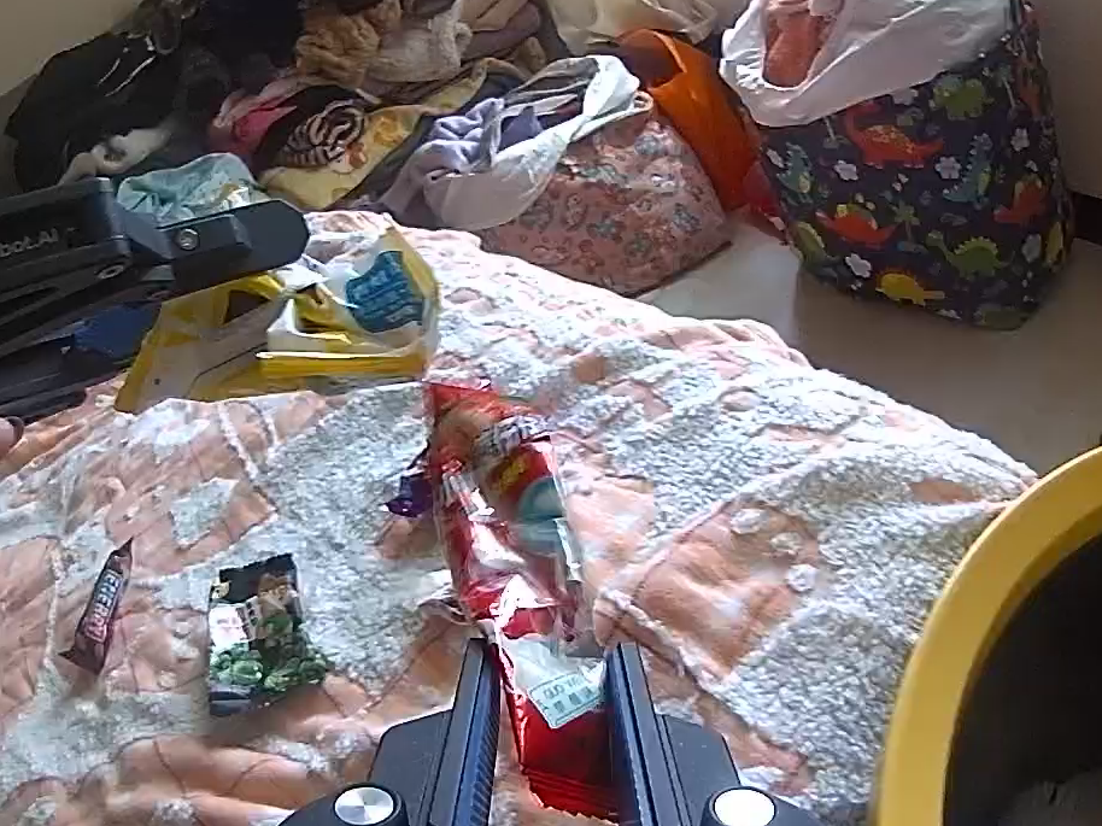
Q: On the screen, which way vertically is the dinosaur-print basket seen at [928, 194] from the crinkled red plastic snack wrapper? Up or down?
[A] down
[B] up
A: B
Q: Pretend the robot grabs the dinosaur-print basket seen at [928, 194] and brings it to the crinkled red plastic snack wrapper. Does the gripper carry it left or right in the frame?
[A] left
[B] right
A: A
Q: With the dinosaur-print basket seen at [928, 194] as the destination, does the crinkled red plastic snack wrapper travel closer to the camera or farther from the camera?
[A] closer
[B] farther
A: B
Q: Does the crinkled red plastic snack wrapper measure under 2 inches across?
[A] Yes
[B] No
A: A
